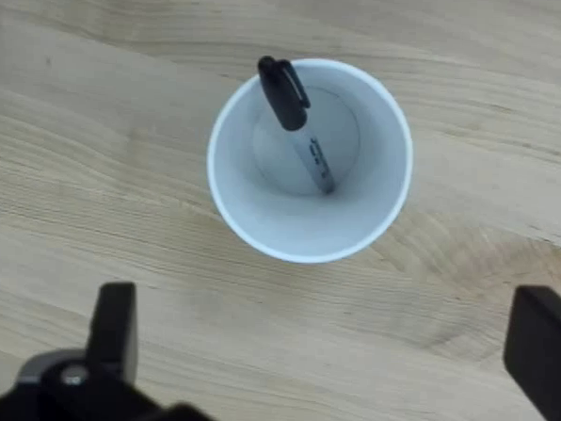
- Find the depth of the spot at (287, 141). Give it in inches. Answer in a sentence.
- The spot at (287, 141) is at a depth of 15.7 in.
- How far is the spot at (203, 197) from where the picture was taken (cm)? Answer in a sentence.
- The estimated depth of the spot at (203, 197) from the camera is 41.7 cm.
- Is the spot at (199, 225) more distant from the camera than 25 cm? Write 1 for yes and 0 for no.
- 1
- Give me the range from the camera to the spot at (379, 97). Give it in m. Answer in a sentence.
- The spot at (379, 97) appears at a camera distance of 0.301 m.
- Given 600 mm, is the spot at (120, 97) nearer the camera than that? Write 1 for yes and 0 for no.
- 1
